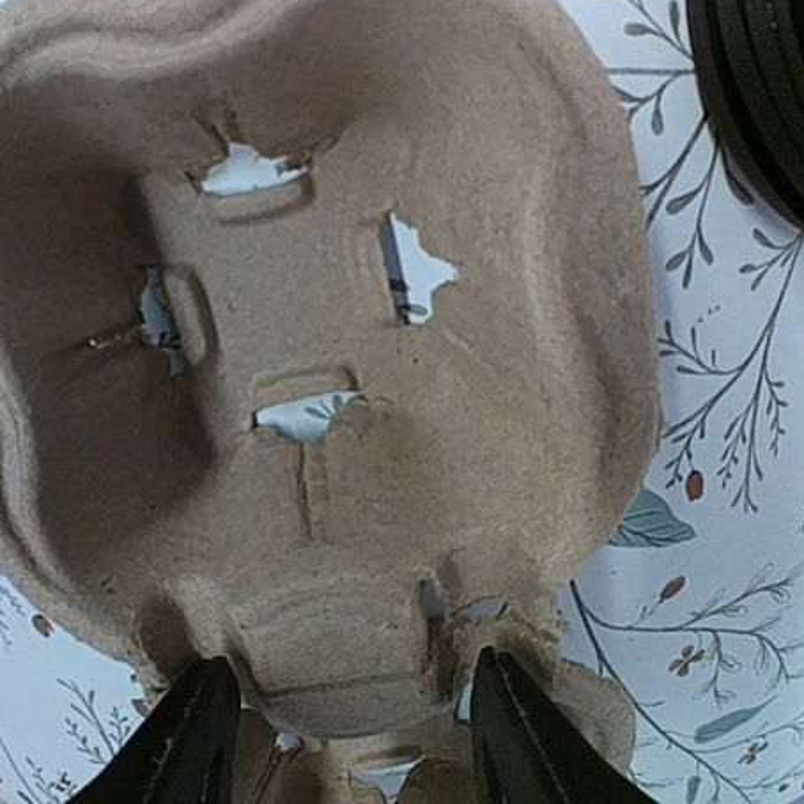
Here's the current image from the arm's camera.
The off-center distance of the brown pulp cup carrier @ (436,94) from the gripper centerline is 0.013 meters right.
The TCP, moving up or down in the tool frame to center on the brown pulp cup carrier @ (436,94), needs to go 0.090 meters up.
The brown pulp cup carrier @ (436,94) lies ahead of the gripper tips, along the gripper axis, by 0.032 meters.
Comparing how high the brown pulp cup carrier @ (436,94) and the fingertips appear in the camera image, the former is higher.
